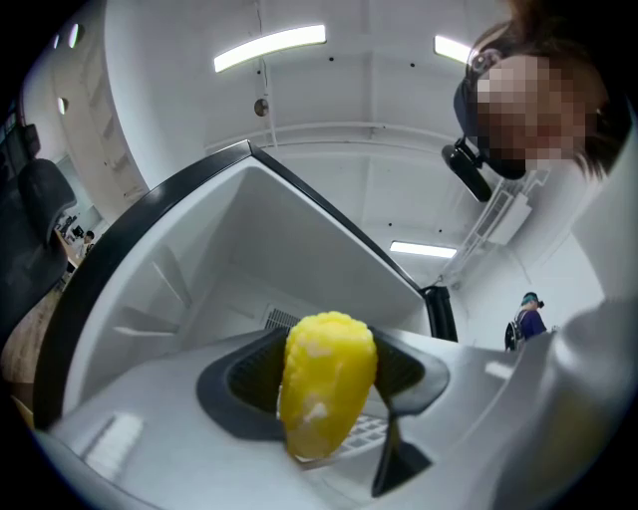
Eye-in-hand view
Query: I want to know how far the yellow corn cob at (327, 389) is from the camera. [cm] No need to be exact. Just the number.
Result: 7
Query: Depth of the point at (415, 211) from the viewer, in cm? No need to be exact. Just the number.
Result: 234
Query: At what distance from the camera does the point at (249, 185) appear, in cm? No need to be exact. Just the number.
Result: 14
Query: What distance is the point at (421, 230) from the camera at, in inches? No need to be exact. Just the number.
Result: 101
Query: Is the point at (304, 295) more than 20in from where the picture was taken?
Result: No.
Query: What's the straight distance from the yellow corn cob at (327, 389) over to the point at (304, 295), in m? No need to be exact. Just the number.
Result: 0.24
